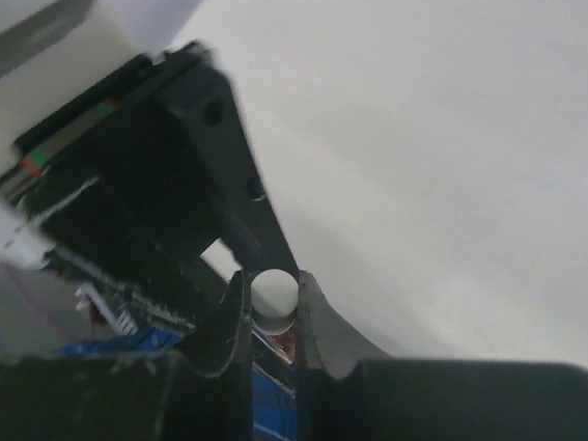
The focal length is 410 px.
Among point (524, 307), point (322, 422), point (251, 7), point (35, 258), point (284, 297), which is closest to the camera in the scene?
point (322, 422)

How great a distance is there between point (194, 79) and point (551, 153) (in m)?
0.415

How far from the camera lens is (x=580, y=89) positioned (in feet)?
1.390

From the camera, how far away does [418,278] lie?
0.430m

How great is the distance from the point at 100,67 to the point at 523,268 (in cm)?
40.6

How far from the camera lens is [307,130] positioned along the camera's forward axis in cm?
53.8

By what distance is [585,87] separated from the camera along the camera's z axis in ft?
1.385

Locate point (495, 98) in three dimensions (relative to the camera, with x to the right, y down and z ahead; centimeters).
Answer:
(22.2, -13.5, 45.5)

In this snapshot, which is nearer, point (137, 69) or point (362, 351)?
point (362, 351)

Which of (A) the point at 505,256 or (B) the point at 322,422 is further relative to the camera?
(A) the point at 505,256

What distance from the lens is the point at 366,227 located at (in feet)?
1.536

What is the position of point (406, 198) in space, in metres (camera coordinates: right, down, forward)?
(0.126, -0.024, 0.460)

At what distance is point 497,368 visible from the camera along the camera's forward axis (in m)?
0.034

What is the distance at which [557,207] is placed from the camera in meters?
0.400

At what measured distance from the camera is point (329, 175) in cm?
50.6

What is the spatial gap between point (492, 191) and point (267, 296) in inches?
14.90

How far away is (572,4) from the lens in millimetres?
451

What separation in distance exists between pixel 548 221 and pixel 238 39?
1.638ft

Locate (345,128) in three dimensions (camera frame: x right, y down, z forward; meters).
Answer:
(0.065, -0.116, 0.516)

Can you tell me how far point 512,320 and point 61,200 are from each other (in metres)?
0.405

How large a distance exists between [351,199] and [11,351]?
0.596m

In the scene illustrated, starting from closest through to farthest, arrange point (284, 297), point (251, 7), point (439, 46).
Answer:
point (284, 297) < point (439, 46) < point (251, 7)

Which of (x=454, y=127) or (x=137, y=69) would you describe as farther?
(x=454, y=127)
